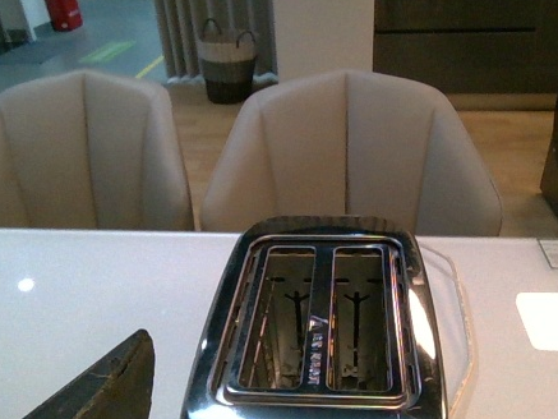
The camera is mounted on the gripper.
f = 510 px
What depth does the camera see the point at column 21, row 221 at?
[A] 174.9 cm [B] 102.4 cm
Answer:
B
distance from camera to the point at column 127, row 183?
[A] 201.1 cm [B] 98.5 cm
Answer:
B
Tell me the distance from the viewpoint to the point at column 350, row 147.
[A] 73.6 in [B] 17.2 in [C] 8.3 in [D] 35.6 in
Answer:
D
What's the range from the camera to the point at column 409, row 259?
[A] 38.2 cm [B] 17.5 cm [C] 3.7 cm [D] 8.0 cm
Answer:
A
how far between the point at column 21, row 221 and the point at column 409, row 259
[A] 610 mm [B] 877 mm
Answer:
B
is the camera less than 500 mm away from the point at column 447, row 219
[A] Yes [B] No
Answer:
B
